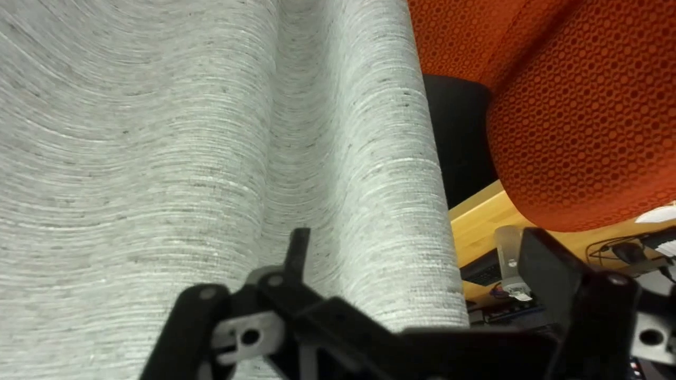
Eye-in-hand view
depth from camera for the light grey curtain at (x=211, y=159)
(in centimetres) Roughly is fine. Don't use digits.
twenty-six centimetres
Can you see whether point (x=94, y=108) or point (x=588, y=350) is farther from the camera?
point (x=94, y=108)
I'd like to know which is nearer the camera: point (x=661, y=234) or point (x=212, y=87).
point (x=212, y=87)
depth from camera for the orange chair at (x=581, y=116)
(in centimetres) Roughly is fine. Don't use digits.
sixty-one centimetres
